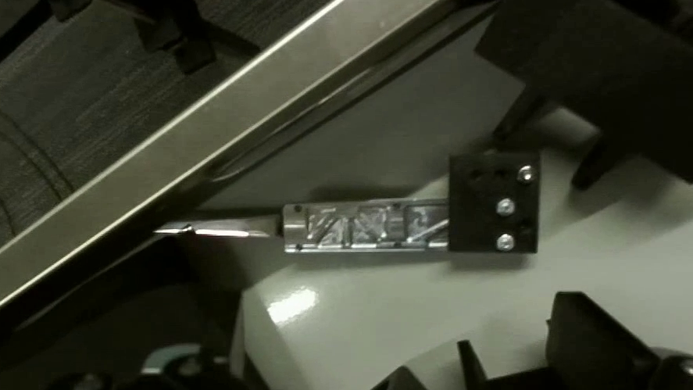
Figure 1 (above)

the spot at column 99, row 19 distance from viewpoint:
46.5 inches.
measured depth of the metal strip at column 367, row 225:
8.7 inches.
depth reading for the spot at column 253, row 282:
9.8 inches.
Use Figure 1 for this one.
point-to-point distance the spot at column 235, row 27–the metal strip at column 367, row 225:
38.1 inches.
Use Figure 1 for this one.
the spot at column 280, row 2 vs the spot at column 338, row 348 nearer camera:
The spot at column 338, row 348.
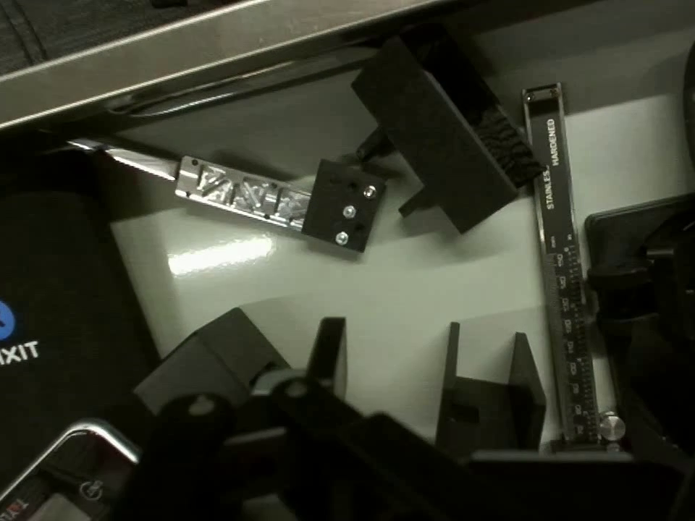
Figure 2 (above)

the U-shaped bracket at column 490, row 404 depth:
9.2 inches.
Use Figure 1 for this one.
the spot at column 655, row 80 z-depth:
6.7 inches.
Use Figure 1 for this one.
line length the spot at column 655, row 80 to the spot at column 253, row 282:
6.4 inches.
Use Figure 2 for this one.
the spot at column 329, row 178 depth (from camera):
9.4 inches.
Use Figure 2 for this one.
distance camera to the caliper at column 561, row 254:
9.0 inches.
